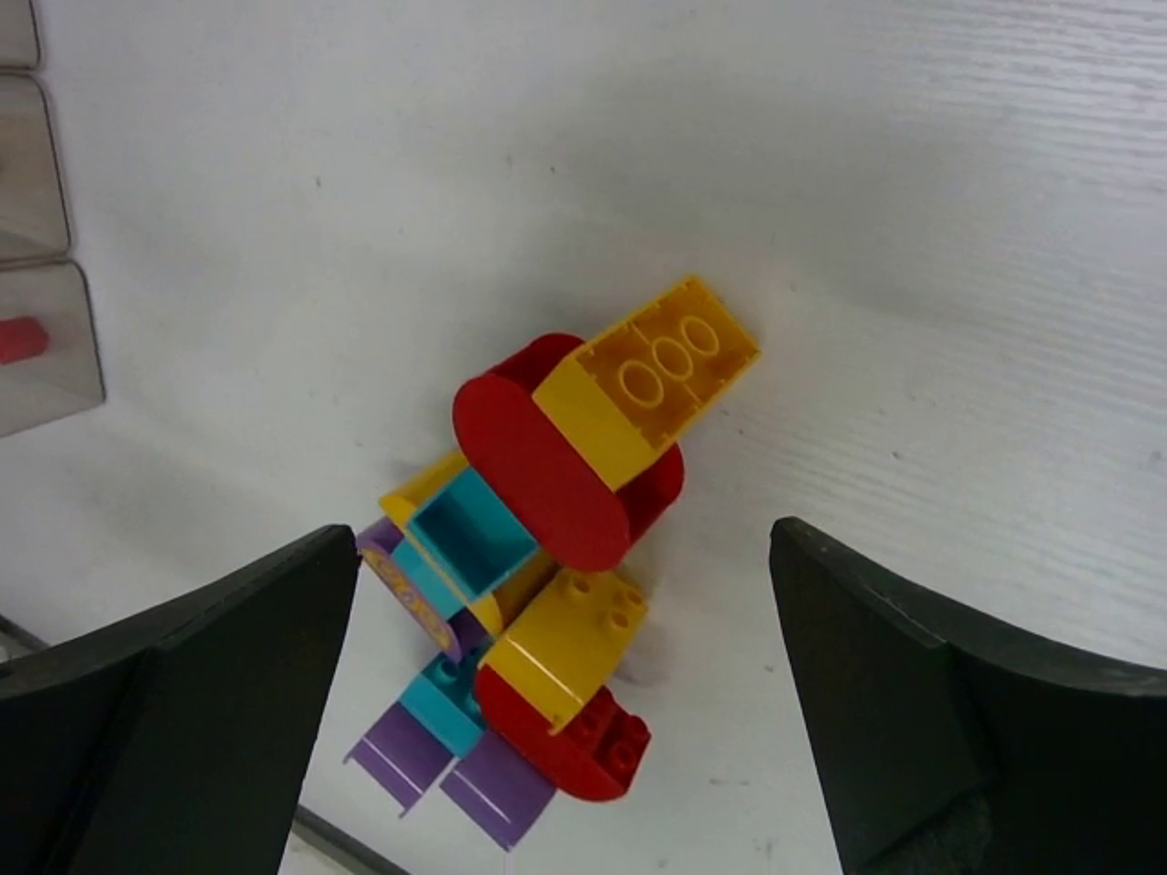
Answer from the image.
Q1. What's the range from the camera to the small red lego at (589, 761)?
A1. 233 mm

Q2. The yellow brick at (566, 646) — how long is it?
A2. 50 mm

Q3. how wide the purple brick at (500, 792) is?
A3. 30 mm

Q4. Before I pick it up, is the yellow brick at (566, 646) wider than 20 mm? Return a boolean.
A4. True

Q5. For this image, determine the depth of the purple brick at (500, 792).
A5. 237 mm

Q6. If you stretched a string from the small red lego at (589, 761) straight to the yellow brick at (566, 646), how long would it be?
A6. 46 mm

